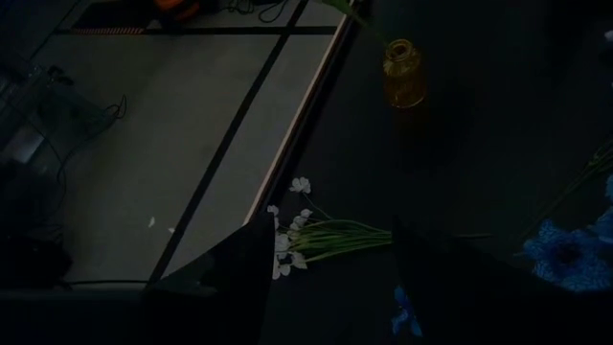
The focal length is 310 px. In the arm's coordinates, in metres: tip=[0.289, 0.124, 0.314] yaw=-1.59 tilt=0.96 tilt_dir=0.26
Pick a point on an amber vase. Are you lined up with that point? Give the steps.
Amber vase: at (405, 80)
Where the gripper would land if lowered straight down: (414, 324)
Offset right in the picture ≈ 0.045 m (measured in the arm's xy plane; from this camera angle, the point appears left of the landing spot)
Offset up in the picture ≈ 0.304 m
Picture right, in the arm's axes = (cos(yaw), sin(yaw)) = (cos(-1.59), sin(-1.59)) = (-0.019, -1.000)
Picture up, in the arm's axes = (-sin(yaw), cos(yaw)) = (1.000, -0.019)
Move = offset right × picture right + offset up × picture up = 0.045 × (-0.019, -1.000) + 0.304 × (1.000, -0.019) = (0.303, -0.051) m
Target = tip + move = (0.289, 0.124) + (0.303, -0.051) = (0.592, 0.073) m
Distance to move = √(0.303² + (-0.051)²) = 0.307 m
Lined up (within 0.02 m)? 0.307 ≥ 0.02, so no
